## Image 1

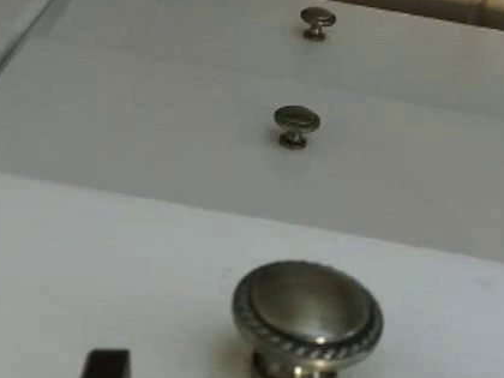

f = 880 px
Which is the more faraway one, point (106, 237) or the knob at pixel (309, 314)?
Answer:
point (106, 237)
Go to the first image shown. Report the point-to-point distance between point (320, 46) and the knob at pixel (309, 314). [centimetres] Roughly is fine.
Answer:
58
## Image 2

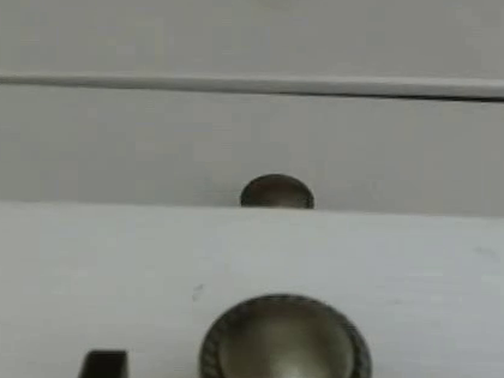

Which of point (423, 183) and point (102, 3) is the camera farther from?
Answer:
point (102, 3)
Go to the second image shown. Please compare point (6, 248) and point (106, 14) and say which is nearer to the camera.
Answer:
point (6, 248)
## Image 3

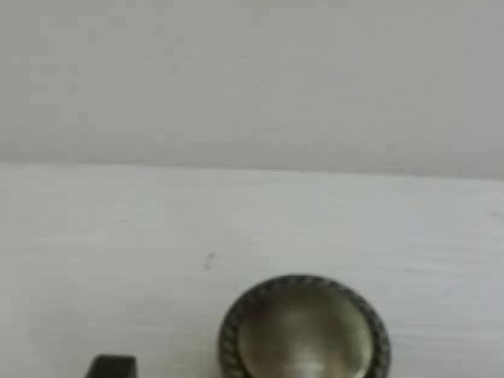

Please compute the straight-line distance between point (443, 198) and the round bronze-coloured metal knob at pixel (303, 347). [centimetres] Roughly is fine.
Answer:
6
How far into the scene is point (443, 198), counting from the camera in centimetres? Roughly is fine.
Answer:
21
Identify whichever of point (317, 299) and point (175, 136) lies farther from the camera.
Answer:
point (175, 136)
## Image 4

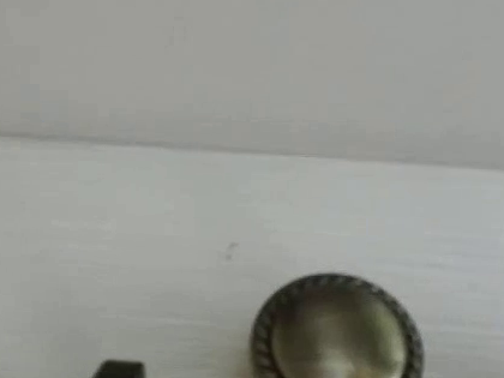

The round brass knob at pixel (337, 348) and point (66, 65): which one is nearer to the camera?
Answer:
round brass knob at pixel (337, 348)
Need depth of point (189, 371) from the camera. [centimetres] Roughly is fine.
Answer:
19
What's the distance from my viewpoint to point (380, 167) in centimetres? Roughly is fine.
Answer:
22
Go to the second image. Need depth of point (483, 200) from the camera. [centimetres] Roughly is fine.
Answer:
38
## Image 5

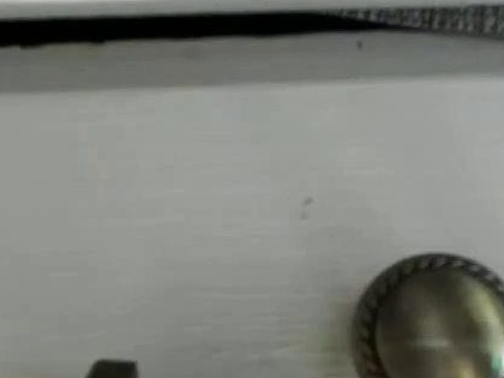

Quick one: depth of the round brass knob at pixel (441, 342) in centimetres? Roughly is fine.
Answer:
15
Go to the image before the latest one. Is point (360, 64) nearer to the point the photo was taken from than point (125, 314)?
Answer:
nope
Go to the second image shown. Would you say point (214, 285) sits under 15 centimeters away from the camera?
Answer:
nope
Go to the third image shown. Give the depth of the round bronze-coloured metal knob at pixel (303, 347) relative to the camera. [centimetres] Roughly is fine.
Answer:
16
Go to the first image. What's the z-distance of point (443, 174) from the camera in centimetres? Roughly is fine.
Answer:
57
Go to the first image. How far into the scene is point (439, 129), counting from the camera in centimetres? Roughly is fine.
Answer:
63
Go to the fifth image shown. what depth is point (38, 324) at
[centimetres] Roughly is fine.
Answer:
16
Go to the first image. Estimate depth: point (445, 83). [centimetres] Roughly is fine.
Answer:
71
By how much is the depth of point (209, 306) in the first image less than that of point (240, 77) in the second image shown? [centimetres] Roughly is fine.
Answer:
24
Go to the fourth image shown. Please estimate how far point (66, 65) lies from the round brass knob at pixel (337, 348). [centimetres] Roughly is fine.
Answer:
11
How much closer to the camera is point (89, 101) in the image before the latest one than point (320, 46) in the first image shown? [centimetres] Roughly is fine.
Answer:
51
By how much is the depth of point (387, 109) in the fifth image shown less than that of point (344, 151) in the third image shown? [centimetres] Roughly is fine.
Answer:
5
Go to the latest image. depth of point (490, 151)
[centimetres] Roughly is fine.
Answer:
18
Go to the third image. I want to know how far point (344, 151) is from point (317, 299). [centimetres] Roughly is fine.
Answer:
7
